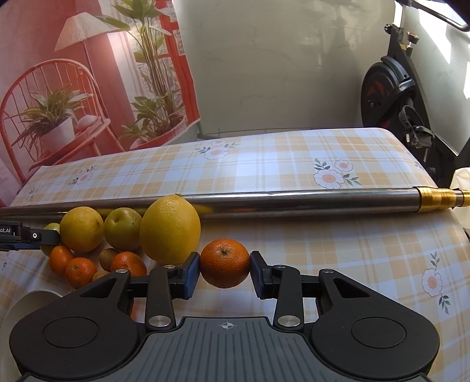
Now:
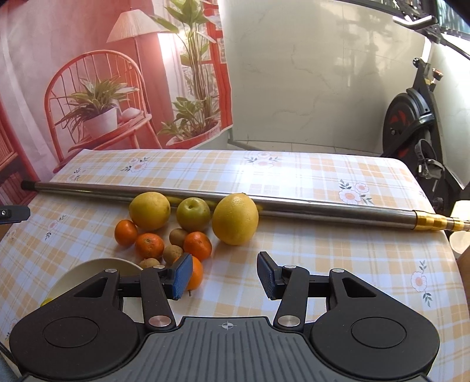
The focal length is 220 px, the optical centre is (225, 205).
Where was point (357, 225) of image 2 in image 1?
[343, 216]
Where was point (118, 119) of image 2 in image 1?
[75, 129]
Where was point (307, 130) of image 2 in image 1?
[279, 113]
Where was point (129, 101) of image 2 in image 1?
[84, 109]
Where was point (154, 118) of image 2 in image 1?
[114, 122]
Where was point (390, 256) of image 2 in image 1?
[392, 253]
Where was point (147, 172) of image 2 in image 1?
[91, 182]
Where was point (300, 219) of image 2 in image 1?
[263, 218]
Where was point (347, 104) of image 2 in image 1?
[319, 81]
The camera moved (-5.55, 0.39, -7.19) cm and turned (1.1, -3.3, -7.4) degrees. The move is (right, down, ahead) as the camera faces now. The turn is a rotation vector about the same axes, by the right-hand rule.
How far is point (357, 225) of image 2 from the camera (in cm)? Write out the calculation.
Same point in image 1: (343, 216)
Lens distortion: too large to triangulate
Depth ≈ 27.3 cm
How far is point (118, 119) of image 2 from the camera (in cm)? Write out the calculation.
Same point in image 1: (75, 129)
Lens distortion: too large to triangulate
Depth ≈ 73.5 cm
